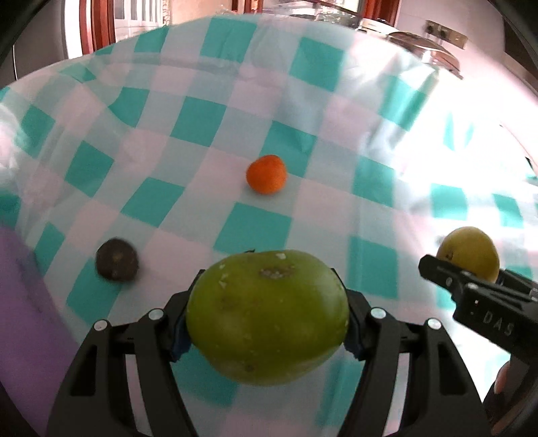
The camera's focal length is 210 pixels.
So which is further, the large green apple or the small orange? The small orange
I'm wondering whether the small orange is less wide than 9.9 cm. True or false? True
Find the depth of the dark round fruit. 12.2 cm
